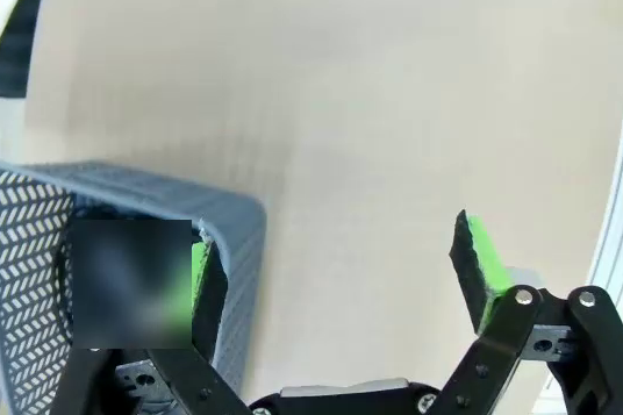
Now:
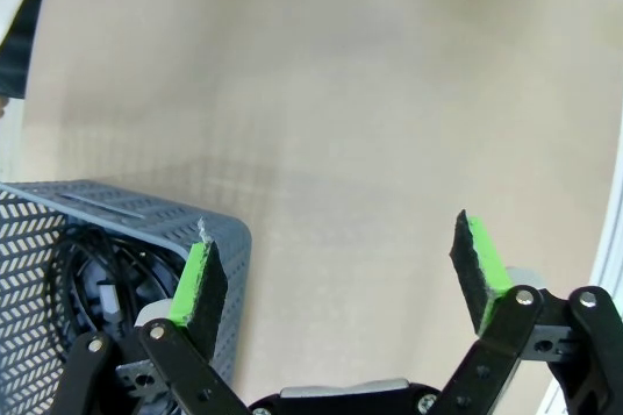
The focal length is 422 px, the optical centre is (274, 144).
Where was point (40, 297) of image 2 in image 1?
[48, 282]
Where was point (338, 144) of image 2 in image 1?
[355, 121]
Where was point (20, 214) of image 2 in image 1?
[28, 197]
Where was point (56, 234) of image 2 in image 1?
[64, 217]
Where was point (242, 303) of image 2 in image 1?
[257, 282]
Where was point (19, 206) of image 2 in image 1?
[27, 189]
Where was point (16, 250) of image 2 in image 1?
[25, 235]
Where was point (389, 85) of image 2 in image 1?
[405, 62]
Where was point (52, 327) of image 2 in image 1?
[61, 312]
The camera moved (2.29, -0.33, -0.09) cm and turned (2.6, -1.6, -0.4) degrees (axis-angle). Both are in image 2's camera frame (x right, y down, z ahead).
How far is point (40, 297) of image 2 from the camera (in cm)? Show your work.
Match in image 1: (48, 282)
Lens distortion: too large to triangulate
Depth by eye ≈ 37.1 cm
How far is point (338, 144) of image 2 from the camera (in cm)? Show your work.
Match in image 1: (355, 121)
Lens distortion: small
Corrected for the turn = (355, 121) rotated by (-2.6, 1.6, 0.4) degrees = (367, 141)
Parallax in x = 367 - 338 = 29 px
Pixels from centre = 367 - 274 = 93 px
Depth = (focal length * move right - pixels from centre * move ahead) / parallax = (422 * 2.29 - 93 * (-0.09)) / 29 = (966.38 - (-8.37)) / 29 = 974.75 / 29 = 33.6 cm
